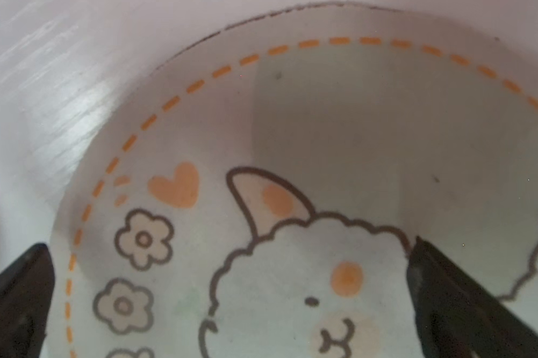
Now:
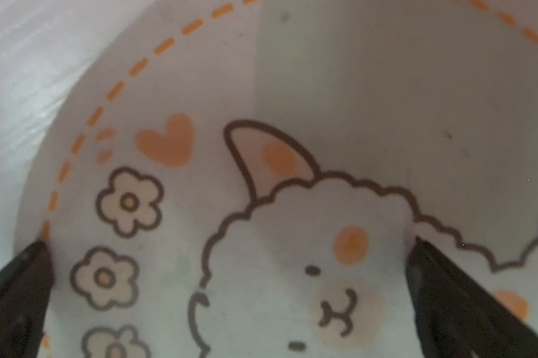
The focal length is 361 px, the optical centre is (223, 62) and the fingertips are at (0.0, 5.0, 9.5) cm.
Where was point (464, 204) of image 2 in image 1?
[454, 242]
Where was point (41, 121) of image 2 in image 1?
[66, 169]
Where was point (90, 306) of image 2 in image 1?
[111, 331]
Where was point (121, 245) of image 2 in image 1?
[137, 277]
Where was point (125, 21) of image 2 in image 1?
[136, 83]
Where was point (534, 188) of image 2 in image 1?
[522, 227]
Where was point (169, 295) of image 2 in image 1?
[180, 322]
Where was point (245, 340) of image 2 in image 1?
out of view
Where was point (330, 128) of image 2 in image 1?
[324, 173]
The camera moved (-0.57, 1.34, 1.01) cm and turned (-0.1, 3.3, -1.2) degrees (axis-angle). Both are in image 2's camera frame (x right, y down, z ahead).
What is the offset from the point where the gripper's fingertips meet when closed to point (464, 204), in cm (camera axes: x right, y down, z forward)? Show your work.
In image 1: (454, 242)
Lens distortion: small
Without the rotation = (454, 242) rotated by (0.1, -3.3, 1.2) degrees = (422, 240)
Disparity in x = 422 - 464 = -42 px
Pixels from centre = 422 - 223 = 199 px
Depth = (focal length * move right - pixels from centre * move ahead) / disparity = (361 * (-0.57) - 199 * 1.01) / (-42) = (-205.77 - 200.99) / (-42) = -406.76 / (-42) = 9.7 cm
Right of the camera ≈ 6.5 cm
Down from the camera ≈ 3.6 cm
Offset = (right, down, depth) - fingertips = (6.5, 3.6, 9.7) - (0.0, 5.0, 9.5) = (6.5, -1.4, 0.2) cm
Between the fingers? no
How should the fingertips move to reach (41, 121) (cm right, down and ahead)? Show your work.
In image 1: (66, 169)
Lens distortion: small, but non-square pixels can throw off triangulation
Estimated depth ≈ 8.9 cm
Right of the camera = (x - centre x) * depth / focal length = (41 - 223) * 8.9 / 361 = -4.5 cm
Down from the camera = (y - centre y) * depth / focal length = (121 - 62) * 8.9 / 361 = 1.5 cm
Offset = (right, down, depth) - fingertips = (-4.5, 1.5, 8.9) - (0.0, 5.0, 9.5) = (-4.5, -3.5, -0.6) cm
Between the fingers? no
